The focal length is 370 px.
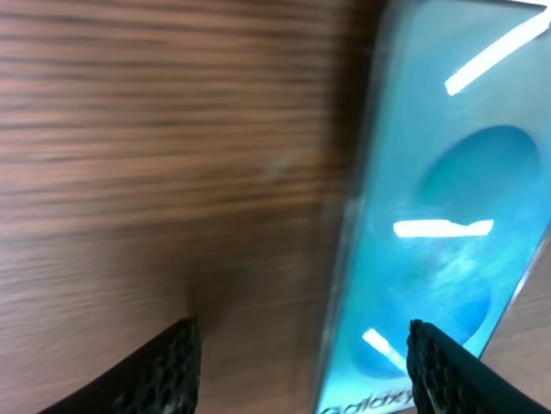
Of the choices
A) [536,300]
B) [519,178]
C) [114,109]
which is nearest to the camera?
[114,109]

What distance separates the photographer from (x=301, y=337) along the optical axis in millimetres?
119

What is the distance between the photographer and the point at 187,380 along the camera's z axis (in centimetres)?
8.9

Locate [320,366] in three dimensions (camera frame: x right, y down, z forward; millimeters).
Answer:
(15, 54, 124)

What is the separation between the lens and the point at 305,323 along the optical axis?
0.379ft

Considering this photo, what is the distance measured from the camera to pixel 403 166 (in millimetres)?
83

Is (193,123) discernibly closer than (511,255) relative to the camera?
Yes

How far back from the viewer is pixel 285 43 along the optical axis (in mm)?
72

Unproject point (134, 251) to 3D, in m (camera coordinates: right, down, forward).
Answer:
(-0.032, 0.010, 0.088)

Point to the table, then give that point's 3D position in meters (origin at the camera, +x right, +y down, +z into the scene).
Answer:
(304, 362), at (0.010, 0.053, 0.126)

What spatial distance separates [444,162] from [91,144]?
7.5 centimetres

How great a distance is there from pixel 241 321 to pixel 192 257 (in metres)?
0.028

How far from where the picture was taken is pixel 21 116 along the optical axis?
0.069 meters

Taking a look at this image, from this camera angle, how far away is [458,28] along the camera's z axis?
6.8 cm

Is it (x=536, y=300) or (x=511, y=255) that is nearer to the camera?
(x=511, y=255)

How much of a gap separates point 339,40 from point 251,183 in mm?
35

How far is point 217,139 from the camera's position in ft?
0.257

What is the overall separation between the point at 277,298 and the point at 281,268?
1.1 centimetres
